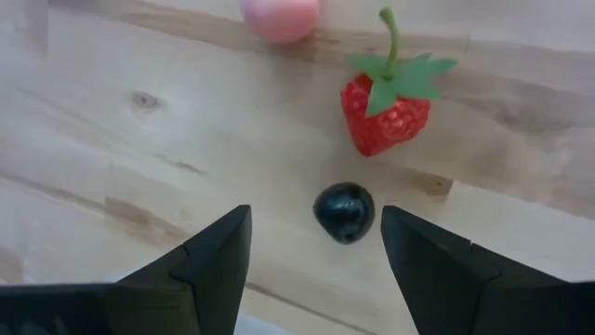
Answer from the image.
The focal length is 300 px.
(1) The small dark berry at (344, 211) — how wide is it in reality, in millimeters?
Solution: about 25 millimeters
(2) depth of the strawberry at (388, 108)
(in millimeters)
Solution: about 100 millimeters
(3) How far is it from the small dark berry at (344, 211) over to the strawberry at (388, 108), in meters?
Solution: about 0.046 meters
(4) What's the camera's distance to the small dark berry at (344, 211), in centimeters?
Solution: about 12.5 centimeters
